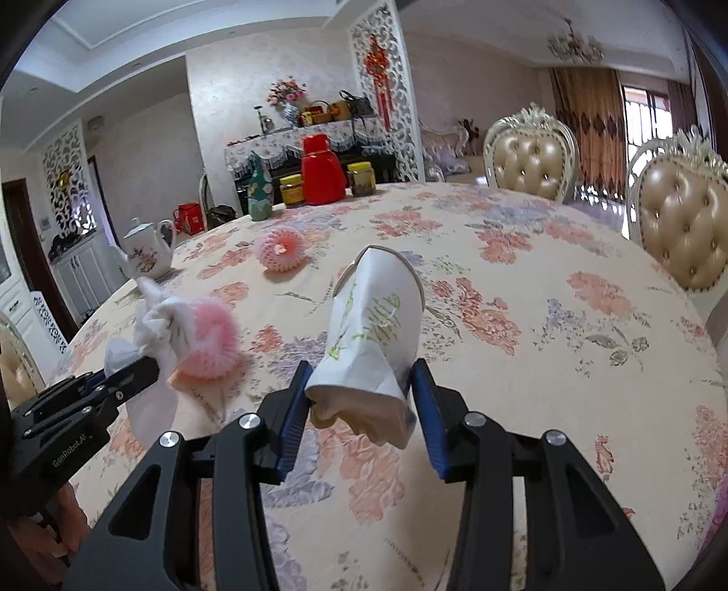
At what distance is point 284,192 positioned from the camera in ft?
2.956

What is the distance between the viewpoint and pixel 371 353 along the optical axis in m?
0.095

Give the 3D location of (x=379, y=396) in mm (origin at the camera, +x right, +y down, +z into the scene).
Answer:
(5, 31, 87)

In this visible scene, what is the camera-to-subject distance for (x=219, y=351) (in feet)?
0.763

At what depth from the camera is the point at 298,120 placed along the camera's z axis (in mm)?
2281

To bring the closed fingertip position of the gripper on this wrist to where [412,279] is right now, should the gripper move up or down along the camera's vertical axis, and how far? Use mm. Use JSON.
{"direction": "up", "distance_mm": 46}

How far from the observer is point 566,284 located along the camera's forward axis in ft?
0.973

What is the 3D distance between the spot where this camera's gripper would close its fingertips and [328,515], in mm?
100

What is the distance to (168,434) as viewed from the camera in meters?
0.064

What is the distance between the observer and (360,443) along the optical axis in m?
0.180

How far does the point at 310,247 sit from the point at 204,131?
2.629 metres

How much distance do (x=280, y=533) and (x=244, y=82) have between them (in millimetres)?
3194

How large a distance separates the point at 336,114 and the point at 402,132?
2.228 feet

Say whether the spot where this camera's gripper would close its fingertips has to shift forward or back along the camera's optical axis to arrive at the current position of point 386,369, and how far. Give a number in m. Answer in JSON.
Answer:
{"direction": "back", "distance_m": 0.036}

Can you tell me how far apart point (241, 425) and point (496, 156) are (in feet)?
4.935

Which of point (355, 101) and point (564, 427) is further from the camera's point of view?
point (355, 101)

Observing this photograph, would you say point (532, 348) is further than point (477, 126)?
No

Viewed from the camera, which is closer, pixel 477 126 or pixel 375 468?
pixel 375 468

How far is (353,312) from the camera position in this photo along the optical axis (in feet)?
0.361

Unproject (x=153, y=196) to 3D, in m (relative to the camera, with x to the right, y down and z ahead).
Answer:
(-2.897, -1.423, 2.876)

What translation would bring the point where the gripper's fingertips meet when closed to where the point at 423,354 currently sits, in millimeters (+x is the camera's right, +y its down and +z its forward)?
(53, 13, 118)

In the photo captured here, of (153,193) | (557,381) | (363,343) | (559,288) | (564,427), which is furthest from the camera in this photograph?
(153,193)

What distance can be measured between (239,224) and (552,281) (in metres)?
0.898

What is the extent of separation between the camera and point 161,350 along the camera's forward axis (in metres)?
0.154

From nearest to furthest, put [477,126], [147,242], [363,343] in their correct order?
[363,343] < [147,242] < [477,126]

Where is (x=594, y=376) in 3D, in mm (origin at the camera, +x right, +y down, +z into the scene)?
(201, 67, 176)

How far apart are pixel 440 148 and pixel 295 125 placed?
68.55 inches
